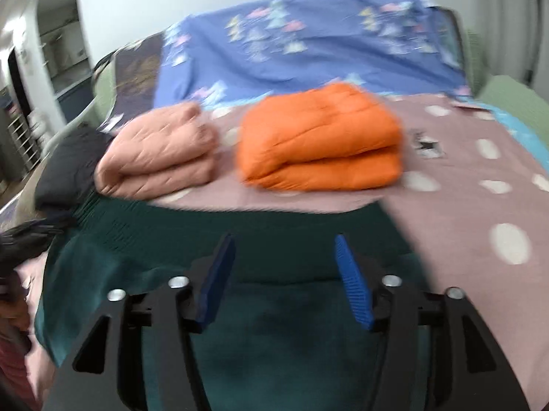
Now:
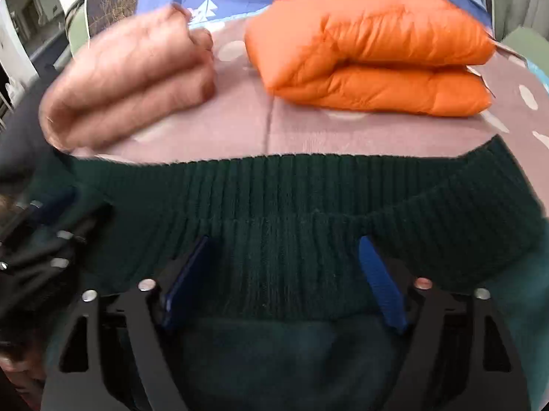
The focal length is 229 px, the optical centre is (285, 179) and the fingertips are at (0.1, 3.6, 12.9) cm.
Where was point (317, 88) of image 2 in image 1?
[270, 180]
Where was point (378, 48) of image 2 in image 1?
[307, 152]
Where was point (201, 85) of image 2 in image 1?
[207, 169]
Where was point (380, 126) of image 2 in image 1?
[310, 199]
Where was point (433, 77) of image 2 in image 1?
[352, 162]
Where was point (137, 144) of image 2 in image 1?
[164, 202]
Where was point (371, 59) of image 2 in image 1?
[303, 159]
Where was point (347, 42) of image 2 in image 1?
[286, 151]
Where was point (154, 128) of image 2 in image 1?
[175, 196]
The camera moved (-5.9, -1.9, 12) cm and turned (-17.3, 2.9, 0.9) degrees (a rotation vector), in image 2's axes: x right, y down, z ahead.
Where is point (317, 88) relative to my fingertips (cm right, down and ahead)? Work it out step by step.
Same point in image 1: (270, 180)
Lens distortion: small
With the camera's turn undone = (270, 180) rotated by (17.3, -2.9, -0.9) degrees = (257, 109)
Disparity in x = 257 - 317 = -60 px
Pixels from centre = 257 - 285 = -28 px
Depth = (focal length × move right - pixels from centre × move ahead) / disparity = (229 × (-5.9) - (-28) × 12) / (-60) = (-1351.1 - (-336)) / (-60) = -1015.1 / (-60) = 16.9 cm
Right of the camera ≈ 2.5 cm
Down from the camera ≈ -7.2 cm
Offset = (right, down, depth) - fingertips = (2.5, -7.2, 16.9) - (0.1, 3.6, 12.9) = (2.4, -10.8, 4.0) cm
Between the fingers? no
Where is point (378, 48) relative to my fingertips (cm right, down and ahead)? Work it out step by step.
Same point in image 1: (307, 152)
Lens distortion: too large to triangulate
Estimated depth ≈ 14.1 cm
Right of the camera ≈ 7.0 cm
Down from the camera ≈ -9.9 cm
Offset = (right, down, depth) - fingertips = (7.0, -9.9, 14.1) - (0.1, 3.6, 12.9) = (6.9, -13.5, 1.2) cm
Between the fingers? no
